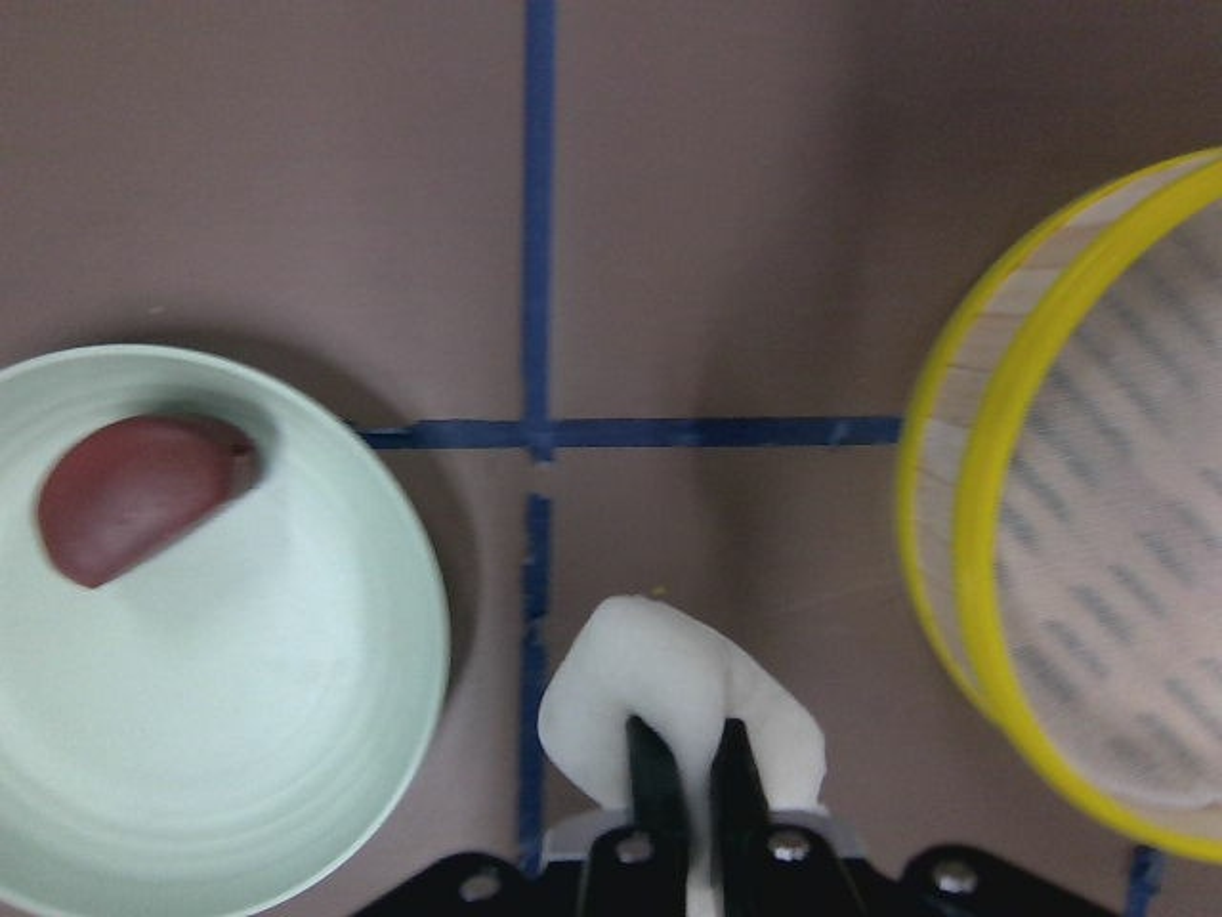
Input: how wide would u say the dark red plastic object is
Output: 4.0 cm.
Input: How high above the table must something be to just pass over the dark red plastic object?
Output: 4.3 cm.
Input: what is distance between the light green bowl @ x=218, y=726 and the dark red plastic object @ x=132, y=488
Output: 10.3 cm.
